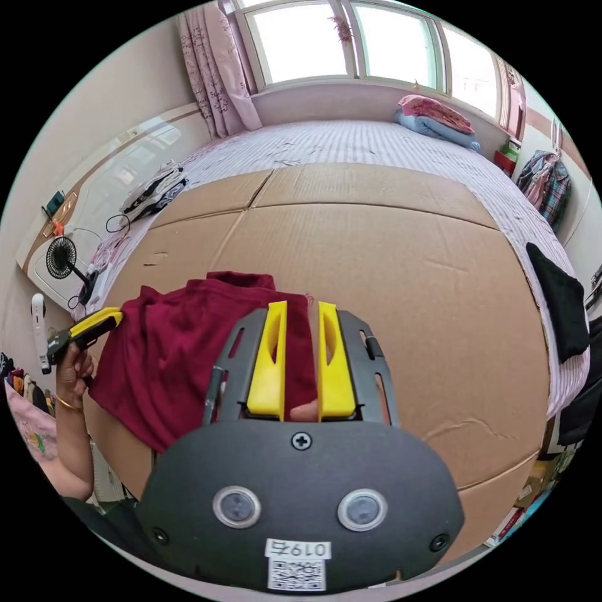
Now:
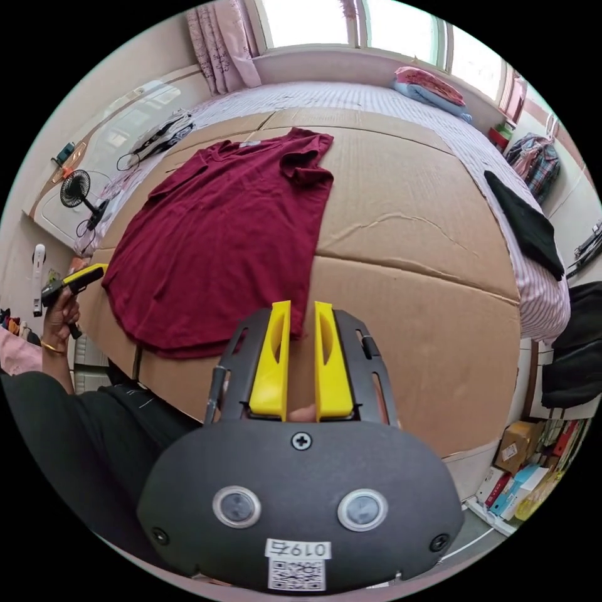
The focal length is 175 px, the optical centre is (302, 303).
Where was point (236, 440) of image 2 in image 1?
on the gripper
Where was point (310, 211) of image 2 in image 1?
hidden
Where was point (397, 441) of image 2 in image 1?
on the gripper
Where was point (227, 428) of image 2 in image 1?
on the gripper
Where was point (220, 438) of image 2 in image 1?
on the gripper
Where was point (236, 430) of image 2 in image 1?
on the gripper
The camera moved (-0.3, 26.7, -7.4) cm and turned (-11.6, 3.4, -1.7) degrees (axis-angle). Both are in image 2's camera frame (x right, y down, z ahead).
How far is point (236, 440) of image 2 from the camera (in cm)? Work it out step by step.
In image 1: it moves with the camera, so can't triangulate
Depth ≈ 4.2 cm
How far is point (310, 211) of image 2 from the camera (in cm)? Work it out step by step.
In image 1: hidden, so can't triangulate
Depth ≈ 25.6 cm
